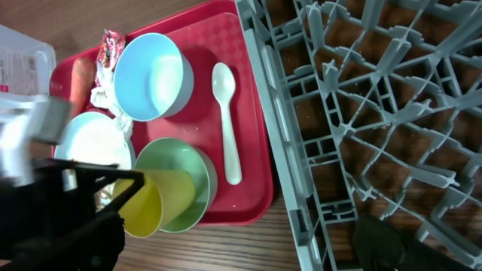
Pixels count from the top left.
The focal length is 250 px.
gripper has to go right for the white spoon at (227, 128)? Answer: no
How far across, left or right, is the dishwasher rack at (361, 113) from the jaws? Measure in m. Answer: right by 0.13
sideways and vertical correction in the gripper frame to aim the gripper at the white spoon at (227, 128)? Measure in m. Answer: left by 0.02 / down by 0.05
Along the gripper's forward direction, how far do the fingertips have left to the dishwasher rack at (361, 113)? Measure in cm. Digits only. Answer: 18
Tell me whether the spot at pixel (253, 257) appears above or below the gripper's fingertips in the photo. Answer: below
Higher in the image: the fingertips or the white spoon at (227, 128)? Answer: the white spoon at (227, 128)
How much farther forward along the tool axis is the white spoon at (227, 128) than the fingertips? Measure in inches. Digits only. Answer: 9
